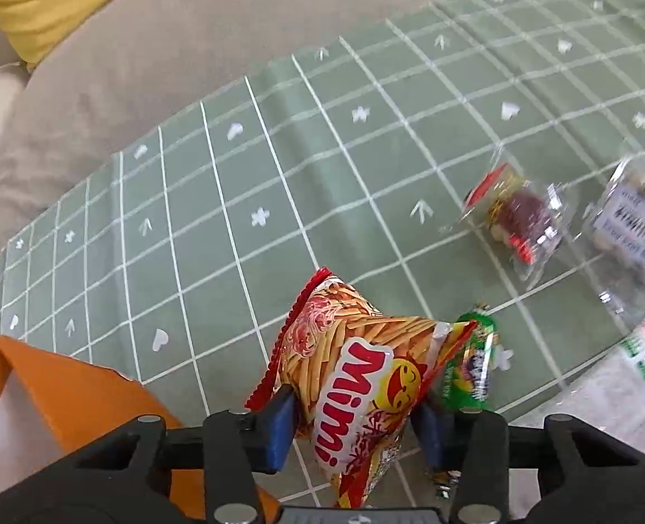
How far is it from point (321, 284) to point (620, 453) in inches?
5.12

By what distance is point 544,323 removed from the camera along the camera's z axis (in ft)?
0.64

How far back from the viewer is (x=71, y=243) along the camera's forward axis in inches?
13.39

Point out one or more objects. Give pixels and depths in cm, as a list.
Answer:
- Mimi bag (362, 386): 12.2 cm
- orange bin (51, 397): 13.9 cm

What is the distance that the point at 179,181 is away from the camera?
0.32 m

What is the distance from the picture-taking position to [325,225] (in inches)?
10.18

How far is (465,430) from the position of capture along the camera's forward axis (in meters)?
0.10

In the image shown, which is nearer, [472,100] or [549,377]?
[549,377]

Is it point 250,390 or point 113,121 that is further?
point 113,121

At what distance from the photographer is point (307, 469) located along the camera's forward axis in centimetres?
19.9

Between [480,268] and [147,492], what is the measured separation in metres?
0.20

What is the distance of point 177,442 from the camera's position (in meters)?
0.09

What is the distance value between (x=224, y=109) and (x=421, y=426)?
31.7cm

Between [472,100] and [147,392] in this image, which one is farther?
[472,100]

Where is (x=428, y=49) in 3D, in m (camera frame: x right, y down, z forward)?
(0.084, -0.179, 0.307)

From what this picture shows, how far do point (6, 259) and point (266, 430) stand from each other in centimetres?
45.3

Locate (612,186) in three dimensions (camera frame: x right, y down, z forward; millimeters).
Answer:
(170, -49, 200)

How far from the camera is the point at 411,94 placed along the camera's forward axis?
28.7 cm
